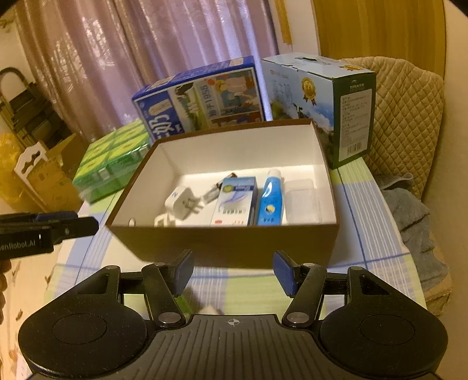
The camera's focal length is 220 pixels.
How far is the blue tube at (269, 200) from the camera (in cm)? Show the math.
Physical size ~ 4.2 cm
Edge pixels: (259, 200), (282, 200)
Size in pixels = 282 - 259 = 23 px
Distance from the camera = focal length * physical size / size in pixels = 220 * 4.2 / 23 = 40.2 cm
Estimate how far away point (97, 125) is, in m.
1.47
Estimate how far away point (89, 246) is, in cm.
45.5
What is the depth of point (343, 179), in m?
0.41
